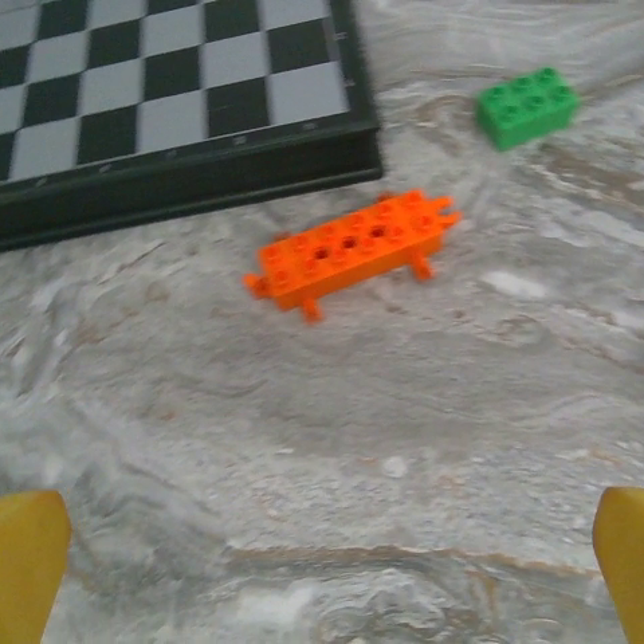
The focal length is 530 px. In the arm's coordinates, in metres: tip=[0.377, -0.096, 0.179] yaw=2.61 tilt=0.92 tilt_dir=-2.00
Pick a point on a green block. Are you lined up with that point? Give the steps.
Green block: at (533, 106)
Spot straight below the gripper: (375, 559)
Error right in the image: about 0.100 m
Error up in the image: about 0.233 m
Image right, in the arm's axes = (cos(yaw), sin(yaw)) = (cos(2.61), sin(2.61)) = (-0.862, 0.507)
Image up, in the arm's axes = (-sin(yaw), cos(yaw)) = (-0.507, -0.862)
Move = error right * image right + error up * image up = 0.100 * (-0.862, 0.507) + 0.233 * (-0.507, -0.862) = (-0.204, -0.150) m
Goal = tip + move = (0.377, -0.096) + (-0.204, -0.150) = (0.173, -0.246) m
Length of the move = sqrt((-0.204)^2 + (-0.150)^2) = 0.253 m
Lined up (within 0.02 m)? 0.253 >= 0.02, so no
